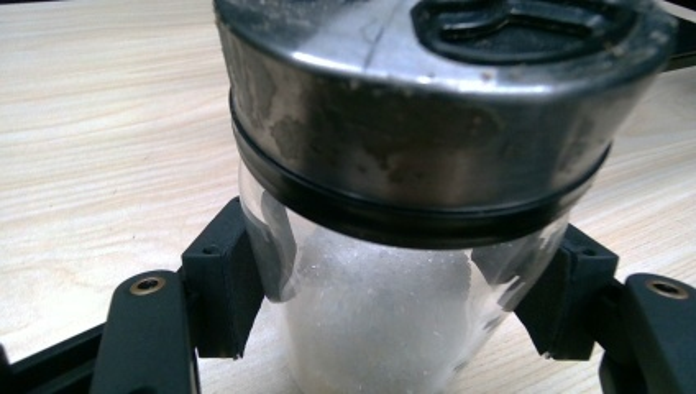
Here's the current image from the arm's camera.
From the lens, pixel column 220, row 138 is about 220 millimetres away.
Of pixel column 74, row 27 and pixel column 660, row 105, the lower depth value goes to pixel column 660, row 105.
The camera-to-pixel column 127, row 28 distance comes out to 328 millimetres.
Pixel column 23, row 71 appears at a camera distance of 264 millimetres.
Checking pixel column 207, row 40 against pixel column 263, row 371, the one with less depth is pixel column 263, row 371.
